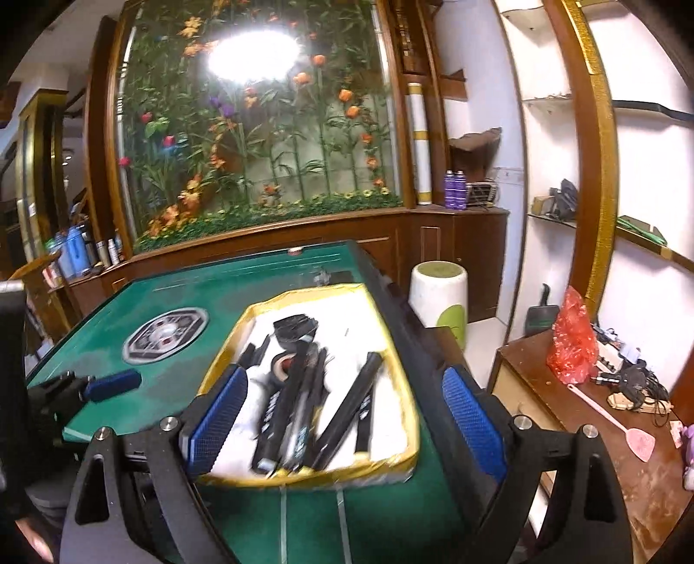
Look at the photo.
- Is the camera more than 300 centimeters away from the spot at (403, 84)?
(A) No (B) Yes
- A
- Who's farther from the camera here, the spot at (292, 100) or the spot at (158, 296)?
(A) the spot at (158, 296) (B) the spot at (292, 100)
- B
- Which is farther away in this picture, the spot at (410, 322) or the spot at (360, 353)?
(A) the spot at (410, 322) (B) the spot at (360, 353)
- A
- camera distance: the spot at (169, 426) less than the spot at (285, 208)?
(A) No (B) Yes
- B
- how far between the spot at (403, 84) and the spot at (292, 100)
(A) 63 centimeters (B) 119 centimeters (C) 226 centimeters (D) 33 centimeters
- A
